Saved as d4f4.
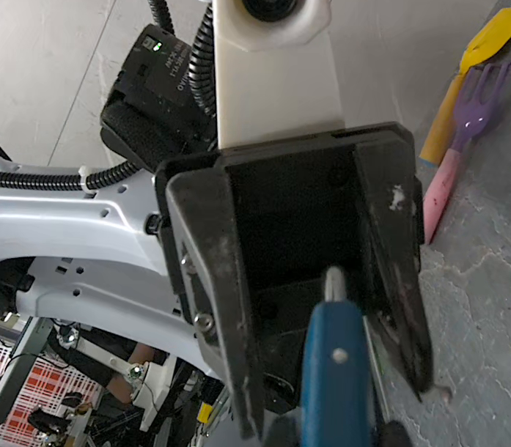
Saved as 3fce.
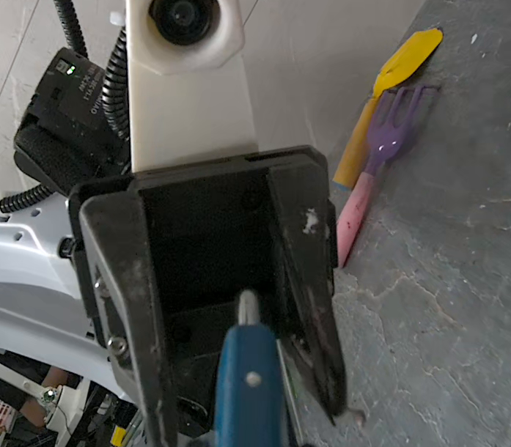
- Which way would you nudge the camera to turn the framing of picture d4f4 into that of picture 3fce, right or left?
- Right.
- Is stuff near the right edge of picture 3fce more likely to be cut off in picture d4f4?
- Yes.
